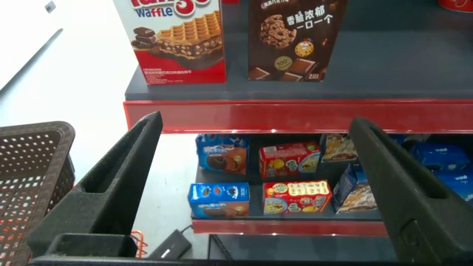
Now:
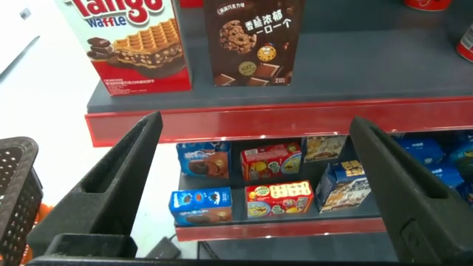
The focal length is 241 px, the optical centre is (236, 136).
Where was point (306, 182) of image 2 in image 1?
[324, 182]
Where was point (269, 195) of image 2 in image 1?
[287, 192]
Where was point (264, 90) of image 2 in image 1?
[296, 85]
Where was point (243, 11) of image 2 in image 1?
[287, 6]
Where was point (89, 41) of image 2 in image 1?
[135, 30]
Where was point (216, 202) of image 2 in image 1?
[234, 197]
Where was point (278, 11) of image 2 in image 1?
[321, 7]
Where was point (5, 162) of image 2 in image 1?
[43, 145]
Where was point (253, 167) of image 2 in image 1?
[271, 164]
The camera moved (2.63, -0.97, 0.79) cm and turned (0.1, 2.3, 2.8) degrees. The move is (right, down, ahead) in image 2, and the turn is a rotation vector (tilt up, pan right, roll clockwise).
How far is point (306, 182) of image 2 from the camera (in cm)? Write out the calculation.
In image 1: (324, 182)
Lens distortion: small
With the camera's turn undone = (324, 182) rotated by (-0.1, -2.3, -2.8) degrees = (315, 178)
Disparity in x = 315 - 306 = 9 px, too small to triangulate
Depth ~ 57.1 cm
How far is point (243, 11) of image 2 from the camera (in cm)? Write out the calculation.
In image 1: (287, 6)
Lens distortion: small
With the camera's turn undone = (287, 6) rotated by (-0.1, -2.3, -2.8) degrees = (271, 5)
Disparity in x = 271 - 243 = 28 px
Pixels from centre = 271 - 236 = 35 px
Depth = (focal length * move right - pixels from centre * move ahead) / disparity = (241 * 2.63 - 35 * 0.79) / 28 = (633.83 - 27.65) / 28 = 606.18 / 28 = 21.6 cm
